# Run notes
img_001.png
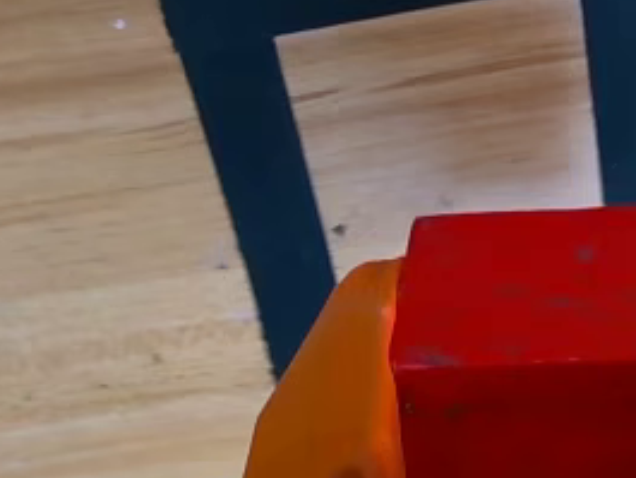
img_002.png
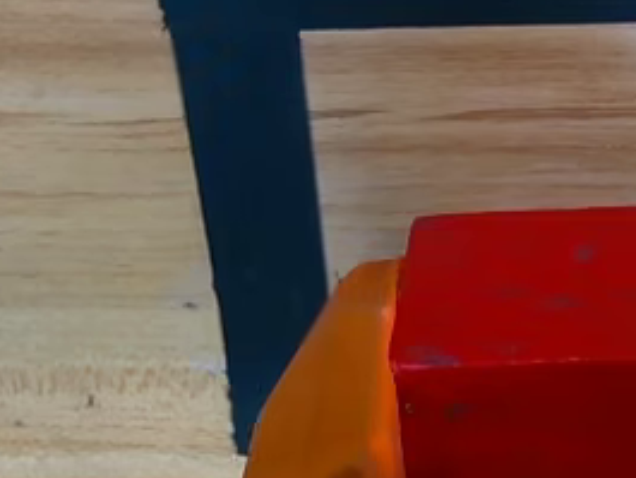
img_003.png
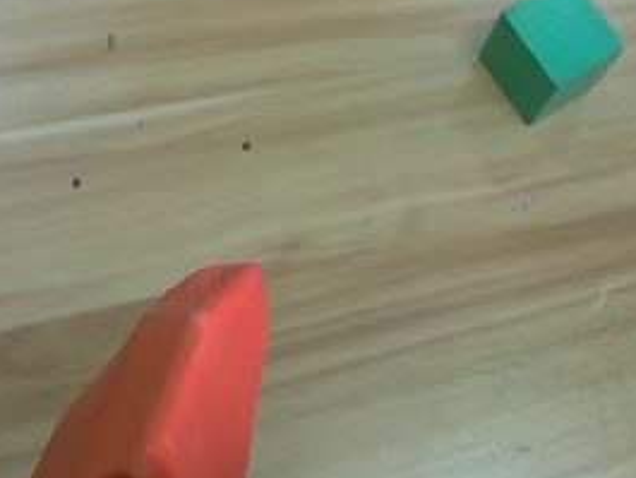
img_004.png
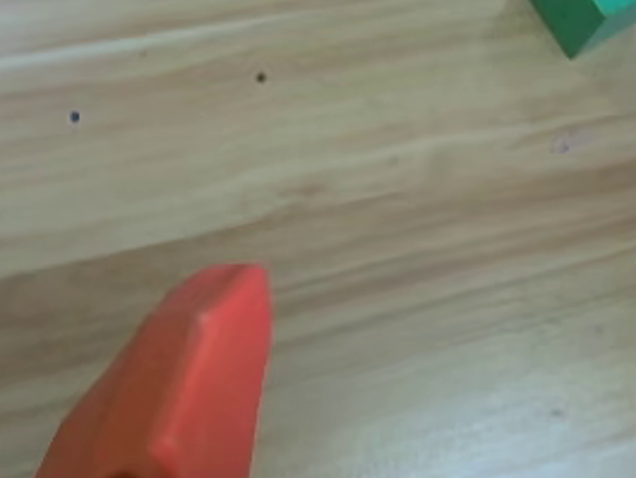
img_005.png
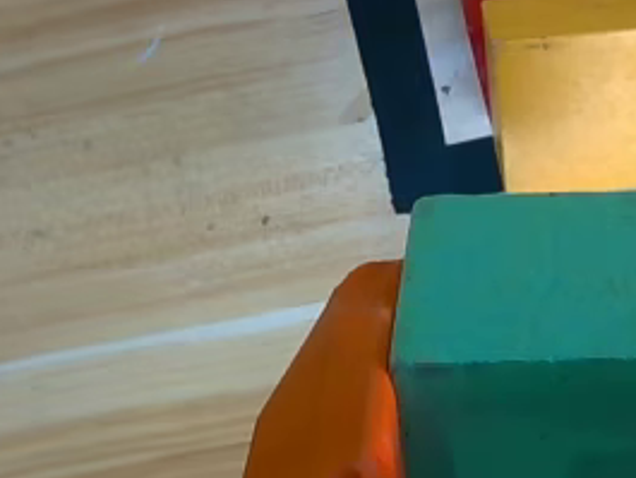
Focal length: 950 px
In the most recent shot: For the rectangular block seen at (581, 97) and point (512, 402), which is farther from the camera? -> The rectangular block seen at (581, 97) is deeper.
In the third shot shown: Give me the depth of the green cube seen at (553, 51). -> Somewhere near 0.383 m.
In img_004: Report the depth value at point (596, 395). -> 0.346 m from the camera.
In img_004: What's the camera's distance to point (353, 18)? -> Approximately 0.372 m.
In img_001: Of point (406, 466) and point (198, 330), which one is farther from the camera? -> Point (198, 330).
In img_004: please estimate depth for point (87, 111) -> Its depth is about 0.357 m.
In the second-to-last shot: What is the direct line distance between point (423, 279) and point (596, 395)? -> Somewhere around 0.079 m.
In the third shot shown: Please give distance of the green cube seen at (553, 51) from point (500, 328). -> I'd say 0.117 m.
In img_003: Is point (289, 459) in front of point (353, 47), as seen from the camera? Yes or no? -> yes
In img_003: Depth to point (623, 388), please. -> Somewhere near 0.383 m.
